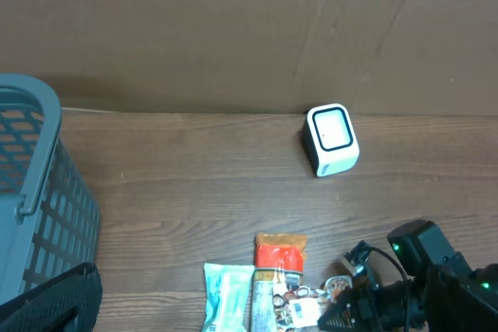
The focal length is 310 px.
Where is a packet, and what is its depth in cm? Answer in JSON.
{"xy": [280, 248], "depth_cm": 54.2}
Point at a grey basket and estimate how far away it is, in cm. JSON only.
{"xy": [27, 217], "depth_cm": 29.7}
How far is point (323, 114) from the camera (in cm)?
61.3
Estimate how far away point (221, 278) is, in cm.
51.7
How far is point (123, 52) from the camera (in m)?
0.56
